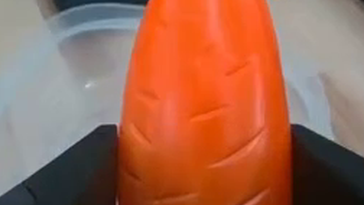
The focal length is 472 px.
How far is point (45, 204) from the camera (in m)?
0.067
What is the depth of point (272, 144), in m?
0.097
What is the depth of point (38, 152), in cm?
26.8
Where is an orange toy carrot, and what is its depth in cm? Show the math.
Pixel: (205, 117)
Edge pixels: (119, 127), (289, 127)
Size in the image = 289 - 119 = 170 px
True size: about 3.7 cm
Distance = focal length * true size / size in the image = 472 * 3.7 / 170 = 10.3 cm
